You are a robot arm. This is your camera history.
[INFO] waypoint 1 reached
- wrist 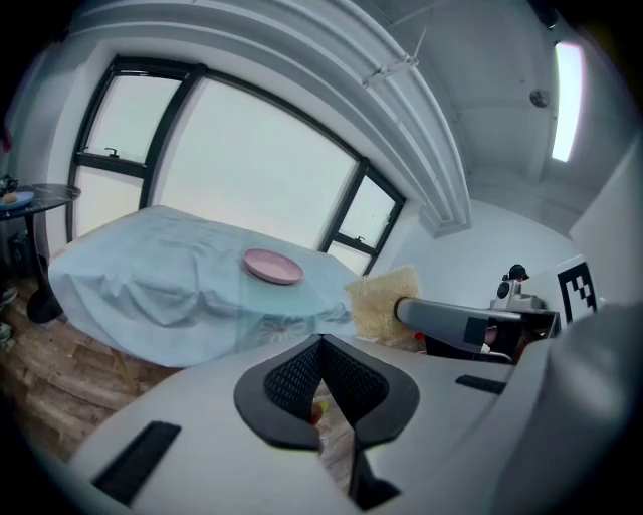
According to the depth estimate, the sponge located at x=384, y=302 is 13.8 centimetres from the camera.
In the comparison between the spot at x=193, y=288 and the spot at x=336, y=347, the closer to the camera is the spot at x=336, y=347.
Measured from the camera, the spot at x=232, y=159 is 96.4 centimetres away.
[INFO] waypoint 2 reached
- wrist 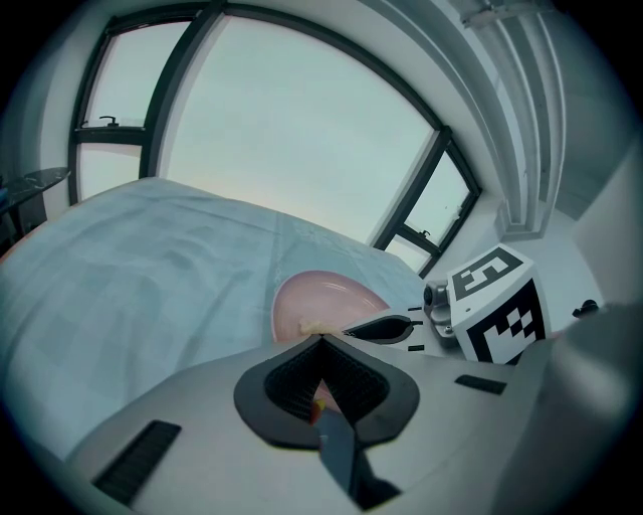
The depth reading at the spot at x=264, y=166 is 74.4 centimetres.
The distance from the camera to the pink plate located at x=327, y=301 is 28.1 centimetres.
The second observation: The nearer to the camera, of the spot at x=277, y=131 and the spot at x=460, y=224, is the spot at x=277, y=131.
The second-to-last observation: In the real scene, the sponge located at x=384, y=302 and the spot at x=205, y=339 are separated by 41.2 centimetres, point to point.
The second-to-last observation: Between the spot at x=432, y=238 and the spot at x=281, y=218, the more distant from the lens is the spot at x=432, y=238.
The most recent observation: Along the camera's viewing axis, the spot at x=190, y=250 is 22.2 centimetres out.
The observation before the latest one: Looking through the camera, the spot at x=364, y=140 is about 108.3 centimetres away.
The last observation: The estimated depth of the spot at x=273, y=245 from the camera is 36.9 centimetres.
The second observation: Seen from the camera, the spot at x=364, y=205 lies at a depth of 100.5 centimetres.
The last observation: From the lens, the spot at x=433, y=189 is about 101.0 centimetres away.
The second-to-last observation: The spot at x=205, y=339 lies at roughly 29.5 centimetres from the camera.
